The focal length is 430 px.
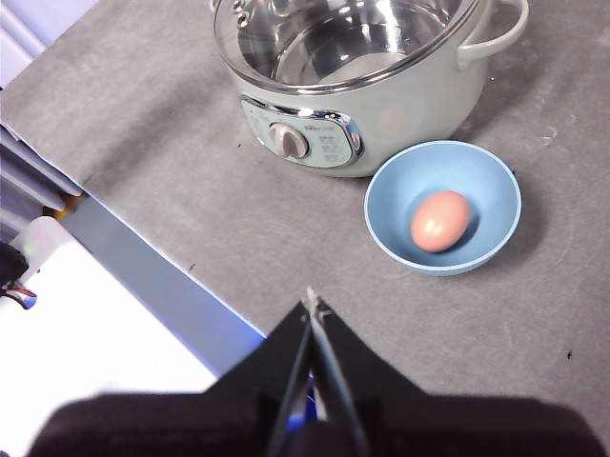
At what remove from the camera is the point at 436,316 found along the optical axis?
0.361 metres

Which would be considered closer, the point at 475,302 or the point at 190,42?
the point at 475,302

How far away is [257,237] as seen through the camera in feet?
1.467

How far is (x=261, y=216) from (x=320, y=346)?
362 mm

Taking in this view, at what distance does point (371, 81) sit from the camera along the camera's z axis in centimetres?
32.2

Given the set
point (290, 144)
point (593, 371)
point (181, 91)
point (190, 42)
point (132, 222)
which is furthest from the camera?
point (190, 42)

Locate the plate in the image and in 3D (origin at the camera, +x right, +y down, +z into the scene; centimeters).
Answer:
(496, 181), at (15.2, -3.8, 35.7)

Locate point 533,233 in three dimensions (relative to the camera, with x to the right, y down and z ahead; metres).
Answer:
(0.190, 0.006, 0.372)

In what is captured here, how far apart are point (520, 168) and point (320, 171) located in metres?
0.188

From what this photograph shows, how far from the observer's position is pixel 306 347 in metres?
0.108

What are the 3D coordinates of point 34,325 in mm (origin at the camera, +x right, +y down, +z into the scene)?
(-311, 110, 483)

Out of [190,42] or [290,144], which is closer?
[290,144]

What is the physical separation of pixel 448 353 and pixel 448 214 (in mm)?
113

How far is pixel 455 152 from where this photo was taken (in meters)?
0.371

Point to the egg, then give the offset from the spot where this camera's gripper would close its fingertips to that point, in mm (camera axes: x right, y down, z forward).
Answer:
(441,221), offset (107, -31, 222)

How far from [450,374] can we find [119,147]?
48.5 centimetres

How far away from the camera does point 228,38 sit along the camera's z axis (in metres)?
0.399

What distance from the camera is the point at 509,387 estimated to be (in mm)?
323

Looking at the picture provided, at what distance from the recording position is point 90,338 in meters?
0.458

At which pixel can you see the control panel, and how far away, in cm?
(305, 141), 37.8 cm
